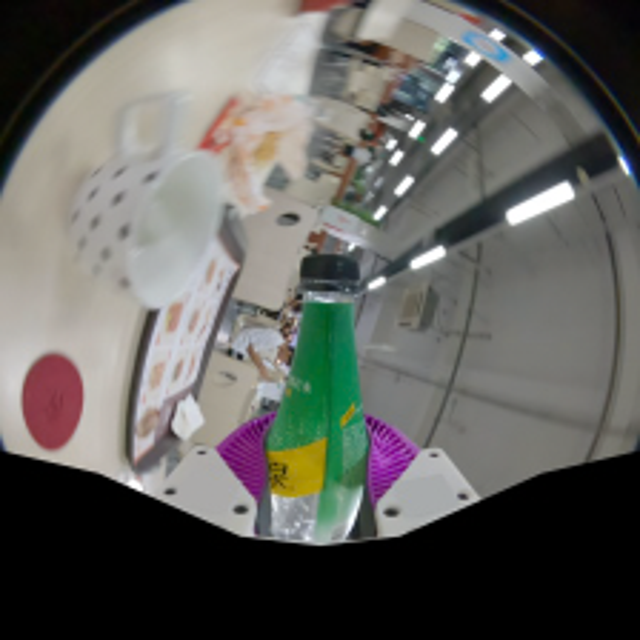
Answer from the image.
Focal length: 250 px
Question: What's the spatial distance between the white cup at [155, 218] and point [415, 415]? Roughly is fine.
Answer: 4.5 m

Question: Compute the depth of the white cup at [155, 218] in camera coordinates. Roughly is fine.
Answer: 0.1 m

Question: distance camera point [472, 424]
Roughly is fine.
Answer: 2.8 m

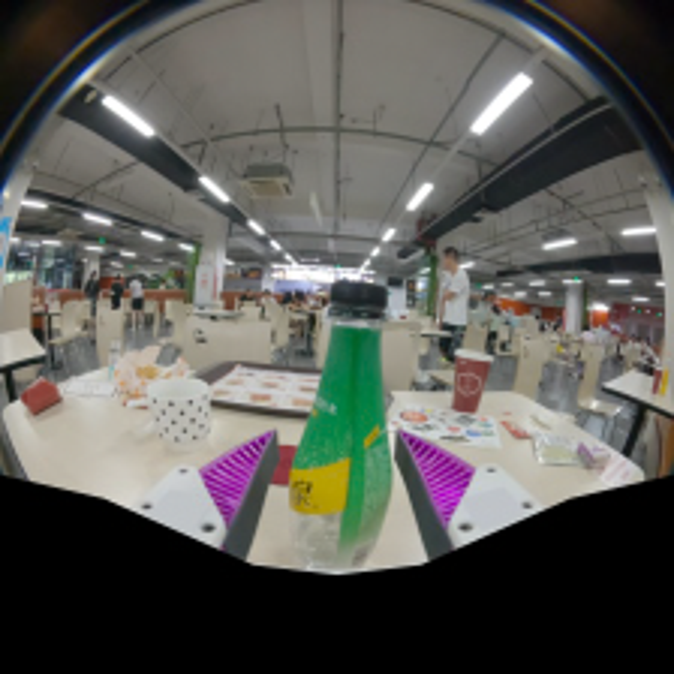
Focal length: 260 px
Question: What's the spatial distance between the pale patterned cup at [182, 407] and the red cup at [470, 386]? Roughly is fine.
Answer: 0.5 m

Question: Compute the depth of point [374, 166] in camera coordinates. Roughly is fine.
Answer: 3.9 m

Question: distance camera the red cup at [470, 386]
Roughly is fine.
Answer: 0.5 m

